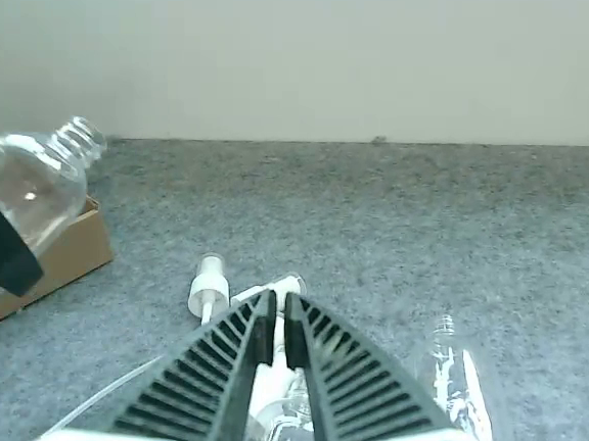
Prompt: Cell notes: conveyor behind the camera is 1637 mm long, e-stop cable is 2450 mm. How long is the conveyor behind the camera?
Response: The conveyor behind the camera is 1637 mm long.

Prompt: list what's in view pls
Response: Clear plastic bottles, white pump tops with a thin tube, a brown cardboard box, a dark ribbed gripper and another dark piece at the left edge, on a grey surface against a pale wall.

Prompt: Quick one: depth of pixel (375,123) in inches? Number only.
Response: 17.1

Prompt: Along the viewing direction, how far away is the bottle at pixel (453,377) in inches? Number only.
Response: 9.1

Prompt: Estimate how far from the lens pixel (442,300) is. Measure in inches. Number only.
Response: 10.7

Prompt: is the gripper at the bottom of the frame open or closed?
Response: Looks closed or nearly closed

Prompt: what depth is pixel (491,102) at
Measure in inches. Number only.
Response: 16.0

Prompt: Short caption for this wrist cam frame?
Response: Gripper over bottle parts on grey surface

